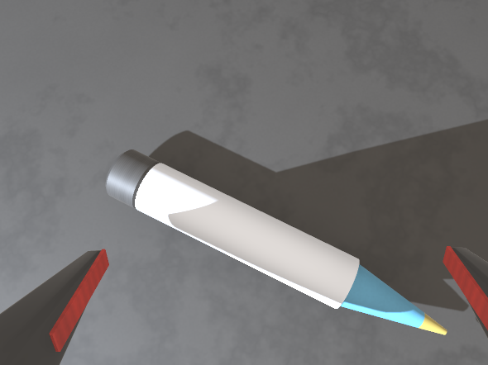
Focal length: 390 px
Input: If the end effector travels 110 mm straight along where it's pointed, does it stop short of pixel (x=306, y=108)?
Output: no
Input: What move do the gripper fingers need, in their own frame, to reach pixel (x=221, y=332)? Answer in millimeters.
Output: 16 left, then 34 down, then 6 forward
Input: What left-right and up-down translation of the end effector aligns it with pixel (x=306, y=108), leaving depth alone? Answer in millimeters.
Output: 12 right, then 24 up
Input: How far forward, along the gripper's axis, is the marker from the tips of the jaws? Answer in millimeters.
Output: 11
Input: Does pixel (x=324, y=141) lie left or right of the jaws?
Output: right
